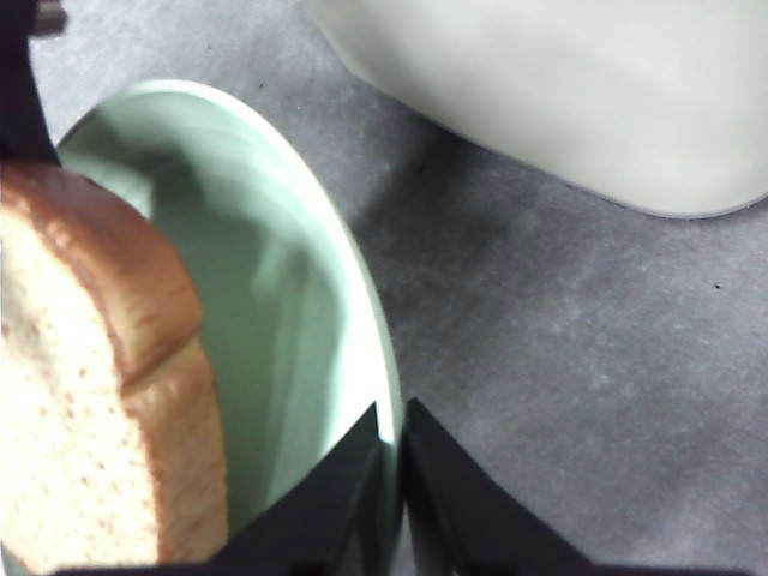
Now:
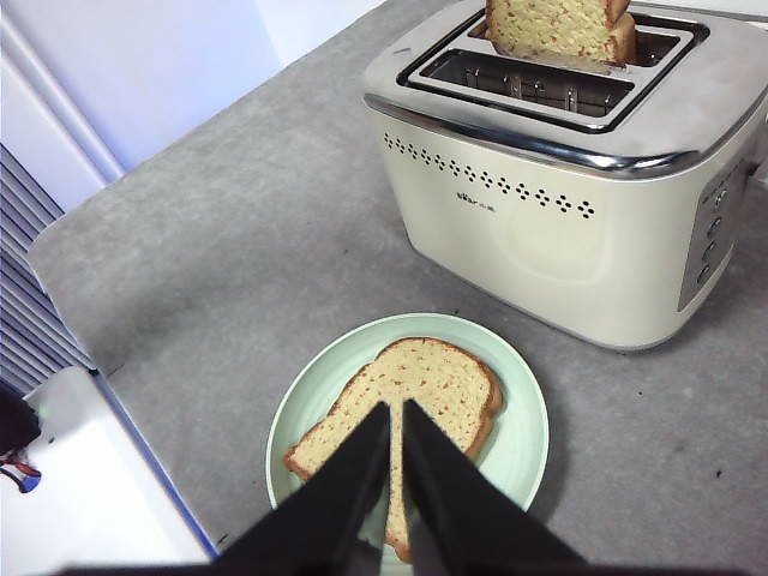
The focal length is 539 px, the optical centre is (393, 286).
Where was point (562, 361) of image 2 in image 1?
[584, 239]
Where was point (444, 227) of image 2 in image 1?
[370, 30]
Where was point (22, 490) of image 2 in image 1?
out of view
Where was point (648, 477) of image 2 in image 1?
[726, 433]
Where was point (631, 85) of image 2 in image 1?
out of view
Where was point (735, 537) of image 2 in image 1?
out of view
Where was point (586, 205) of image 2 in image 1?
out of view
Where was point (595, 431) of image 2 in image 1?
[638, 357]
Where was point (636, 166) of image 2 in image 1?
out of view
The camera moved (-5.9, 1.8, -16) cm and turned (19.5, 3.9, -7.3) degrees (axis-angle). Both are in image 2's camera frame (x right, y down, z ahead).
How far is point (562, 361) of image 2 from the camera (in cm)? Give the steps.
In image 1: (584, 239)
Lens distortion: small
With the camera's turn undone = (584, 239) rotated by (-19.5, -3.9, 7.3) degrees = (542, 447)
Disparity in y = 447 − 361 = 86 px
Pixels from centre = 447 − 286 = 161 px
Depth = (focal length × move down − pixels from centre × move ahead) ÷ disparity = (539 × 1.8 − 161 × (-16)) ÷ 86 = (970.2 − (-2576)) ÷ 86 = 3546.2 ÷ 86 = 41.2 cm
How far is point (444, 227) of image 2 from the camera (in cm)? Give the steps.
In image 1: (370, 30)
Lens distortion: small
With the camera's turn undone = (370, 30) rotated by (-19.5, -3.9, 7.3) degrees = (355, 226)
Disparity in x = 355 − 444 = -89 px
Pixels from centre = 355 − 393 = -38 px
Depth = (focal length × move right − pixels from centre × move ahead) ÷ disparity = (539 × (-5.9) − (-38) × (-16)) ÷ (-89) = (-3180.1 − 608) ÷ (-89) = -3788.1 ÷ (-89) = 42.6 cm
